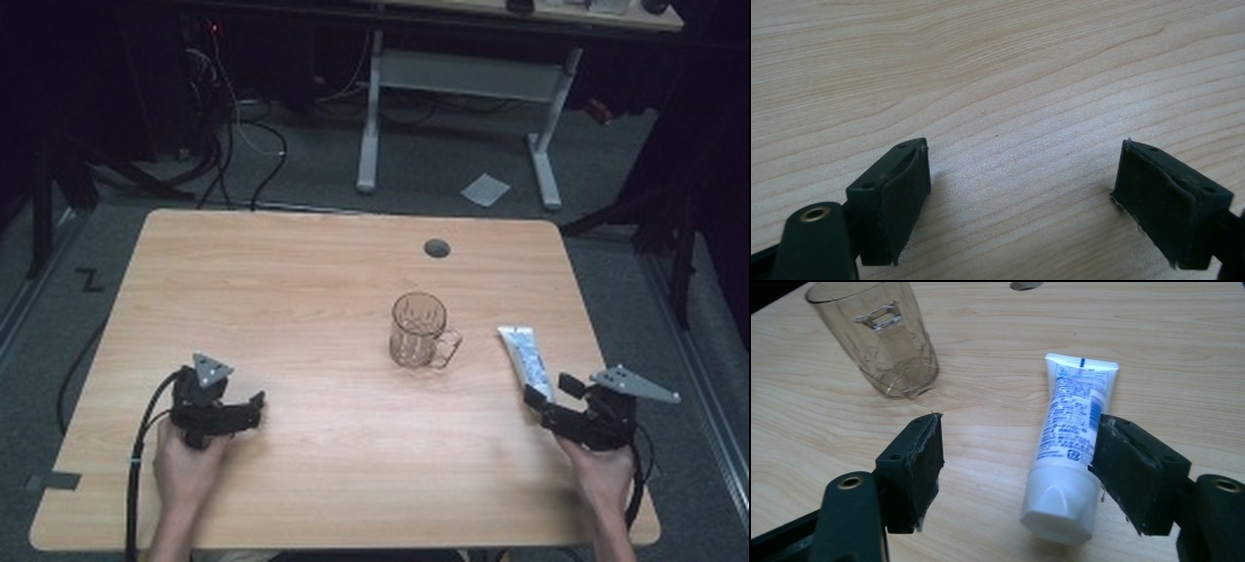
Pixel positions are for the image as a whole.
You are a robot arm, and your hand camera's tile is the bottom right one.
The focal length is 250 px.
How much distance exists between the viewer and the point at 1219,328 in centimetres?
23.4

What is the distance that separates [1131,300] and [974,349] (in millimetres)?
193

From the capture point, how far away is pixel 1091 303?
11.95 inches

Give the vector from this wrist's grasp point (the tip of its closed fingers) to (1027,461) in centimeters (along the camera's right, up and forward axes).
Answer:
(1.3, -2.2, 6.9)

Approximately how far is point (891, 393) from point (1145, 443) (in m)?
0.228

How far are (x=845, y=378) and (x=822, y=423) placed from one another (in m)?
0.071

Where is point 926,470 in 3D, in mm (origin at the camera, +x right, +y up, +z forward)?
(-23, -15, 81)

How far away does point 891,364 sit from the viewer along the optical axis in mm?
224

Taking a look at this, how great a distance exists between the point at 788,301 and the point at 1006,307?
497mm

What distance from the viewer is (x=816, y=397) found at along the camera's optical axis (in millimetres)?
282

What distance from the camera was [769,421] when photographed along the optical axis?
0.269 m

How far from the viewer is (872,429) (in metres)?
0.232

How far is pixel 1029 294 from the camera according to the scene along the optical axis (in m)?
0.350

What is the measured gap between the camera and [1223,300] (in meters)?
0.262

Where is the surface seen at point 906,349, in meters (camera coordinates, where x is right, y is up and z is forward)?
(-0.081, 0.064, 0.225)

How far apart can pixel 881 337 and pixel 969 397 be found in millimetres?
89

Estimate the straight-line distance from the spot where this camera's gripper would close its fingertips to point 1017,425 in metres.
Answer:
0.092

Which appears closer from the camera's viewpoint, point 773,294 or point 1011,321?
point 1011,321

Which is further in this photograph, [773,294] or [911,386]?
[773,294]

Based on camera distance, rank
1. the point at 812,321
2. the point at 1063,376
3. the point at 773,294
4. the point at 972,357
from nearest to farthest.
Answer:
the point at 1063,376 → the point at 972,357 → the point at 812,321 → the point at 773,294

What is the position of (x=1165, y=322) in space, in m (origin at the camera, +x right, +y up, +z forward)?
(0.171, 0.101, 0.256)

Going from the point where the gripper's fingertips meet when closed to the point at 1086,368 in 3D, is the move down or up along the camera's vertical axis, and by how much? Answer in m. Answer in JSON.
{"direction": "up", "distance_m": 0.051}

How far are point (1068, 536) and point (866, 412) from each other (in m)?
0.214

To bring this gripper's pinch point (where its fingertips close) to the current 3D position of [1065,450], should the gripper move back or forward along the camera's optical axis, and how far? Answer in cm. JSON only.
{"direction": "forward", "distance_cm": 2.4}

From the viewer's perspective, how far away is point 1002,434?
0.201m

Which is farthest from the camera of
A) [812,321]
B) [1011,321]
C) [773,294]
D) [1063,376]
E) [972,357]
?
[773,294]

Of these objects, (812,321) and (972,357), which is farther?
(812,321)
